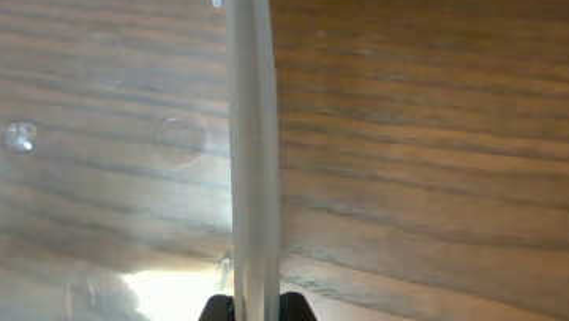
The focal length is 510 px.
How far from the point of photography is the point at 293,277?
192mm

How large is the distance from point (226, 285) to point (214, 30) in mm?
94

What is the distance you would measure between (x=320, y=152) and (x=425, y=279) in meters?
0.060

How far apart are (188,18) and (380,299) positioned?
122 mm

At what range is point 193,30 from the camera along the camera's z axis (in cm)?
17.5

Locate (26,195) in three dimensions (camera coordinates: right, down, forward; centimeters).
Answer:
(-10.0, 1.3, 19.1)

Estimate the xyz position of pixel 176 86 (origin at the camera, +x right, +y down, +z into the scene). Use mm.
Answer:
(-39, -27, 180)

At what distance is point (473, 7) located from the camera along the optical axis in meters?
0.170

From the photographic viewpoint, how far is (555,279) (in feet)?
0.613

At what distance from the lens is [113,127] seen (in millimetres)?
184

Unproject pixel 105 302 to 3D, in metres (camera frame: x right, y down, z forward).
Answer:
(-0.071, 0.056, 0.198)

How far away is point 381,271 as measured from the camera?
190 mm

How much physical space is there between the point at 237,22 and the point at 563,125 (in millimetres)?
114

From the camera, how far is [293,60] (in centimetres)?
17.6

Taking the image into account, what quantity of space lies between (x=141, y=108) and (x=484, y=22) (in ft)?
0.394

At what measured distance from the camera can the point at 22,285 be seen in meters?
0.199

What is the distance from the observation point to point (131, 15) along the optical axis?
17.5cm

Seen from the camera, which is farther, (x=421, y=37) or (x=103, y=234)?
(x=103, y=234)

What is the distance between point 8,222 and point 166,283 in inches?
2.64
